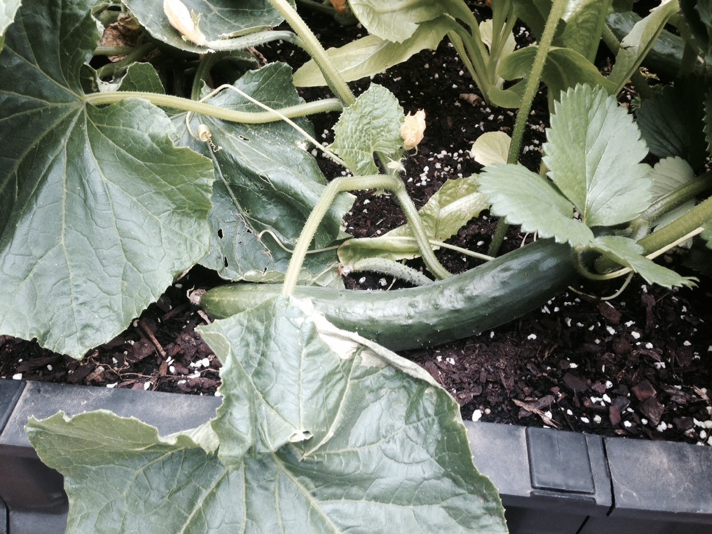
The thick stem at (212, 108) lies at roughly 547 mm from the camera.
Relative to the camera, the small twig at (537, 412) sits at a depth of 535 mm.
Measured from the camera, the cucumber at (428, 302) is 549 mm away.
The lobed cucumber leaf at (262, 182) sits 570 mm from the camera.
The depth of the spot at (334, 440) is 425 mm.
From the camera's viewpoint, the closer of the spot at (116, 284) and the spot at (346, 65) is the spot at (116, 284).
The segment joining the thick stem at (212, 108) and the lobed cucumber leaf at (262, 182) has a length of 62 mm.
